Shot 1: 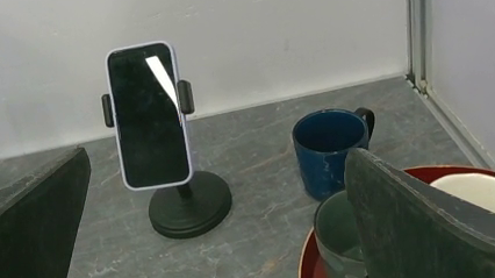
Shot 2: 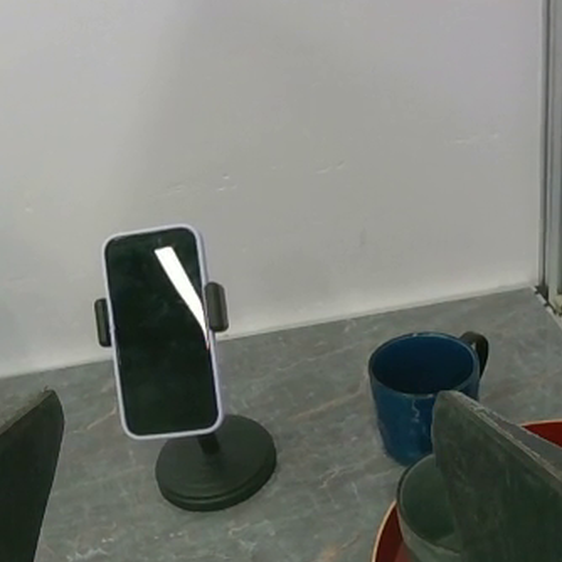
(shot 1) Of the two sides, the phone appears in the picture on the left.
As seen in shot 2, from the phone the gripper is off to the right.
